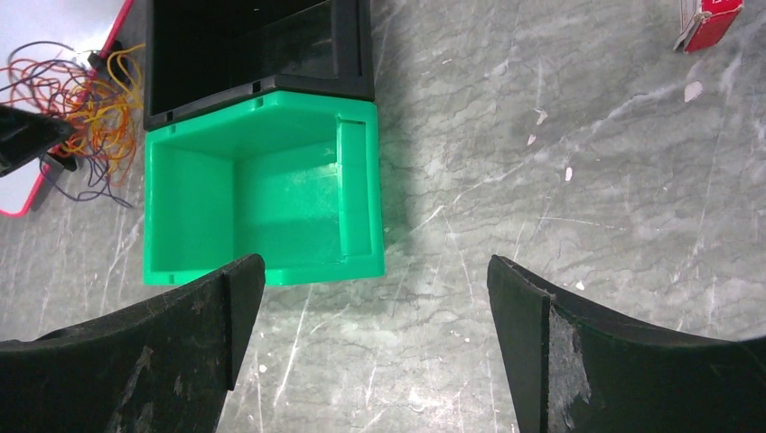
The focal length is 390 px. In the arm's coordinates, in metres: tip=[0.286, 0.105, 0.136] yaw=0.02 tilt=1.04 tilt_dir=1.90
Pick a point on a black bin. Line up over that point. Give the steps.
Black bin: at (235, 50)
Spot straight below the gripper: (471, 257)
Offset right in the picture ≈ -0.225 m
Offset up in the picture ≈ 0.197 m
Picture right, in the arm's axes = (cos(yaw), sin(yaw)) = (cos(0.02), sin(0.02)) = (1.000, 0.020)
Picture up, in the arm's axes = (-sin(yaw), cos(yaw)) = (-0.020, 1.000)
Move = offset right × picture right + offset up × picture up = -0.225 × (1.000, 0.020) + 0.197 × (-0.020, 1.000) = (-0.229, 0.193) m
Goal = tip + move = (0.286, 0.105) + (-0.229, 0.193) = (0.057, 0.298) m
Distance to move = √((-0.229)² + 0.193²) = 0.299 m
Lined up already (within 0.02 m)? 0.299 ≥ 0.02, so no
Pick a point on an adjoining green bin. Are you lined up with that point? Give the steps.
Adjoining green bin: at (264, 175)
Spot straight below the gripper: (471, 257)
Offset right in the picture ≈ -0.187 m
Offset up in the picture ≈ 0.071 m
Picture right, in the arm's axes = (cos(yaw), sin(yaw)) = (cos(0.02), sin(0.02)) = (1.000, 0.020)
Picture up, in the arm's axes = (-sin(yaw), cos(yaw)) = (-0.020, 1.000)
Move = offset right × picture right + offset up × picture up = -0.187 × (1.000, 0.020) + 0.071 × (-0.020, 1.000) = (-0.188, 0.067) m
Goal = tip + move = (0.286, 0.105) + (-0.188, 0.067) = (0.098, 0.172) m
Distance to move = √((-0.188)² + 0.067²) = 0.200 m
Lined up (within 0.02 m)? 0.200 ≥ 0.02, so no
